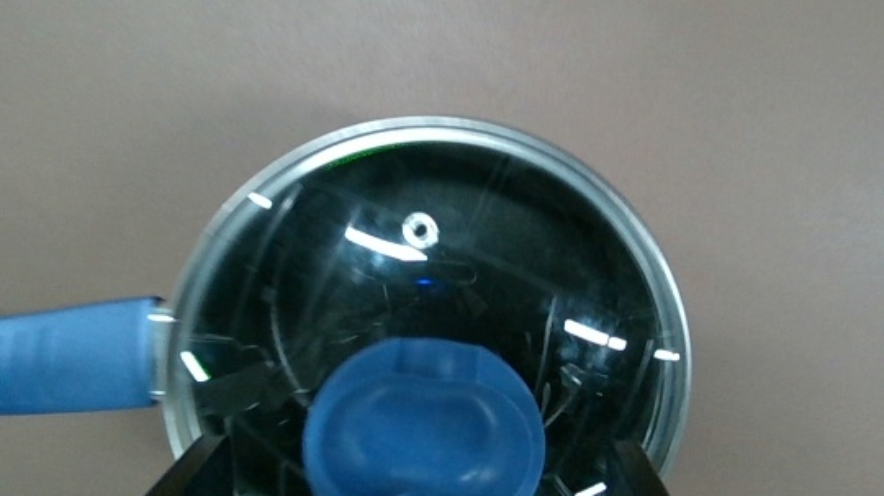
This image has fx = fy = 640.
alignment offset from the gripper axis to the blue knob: Right 0.0 inches, up 0.1 inches
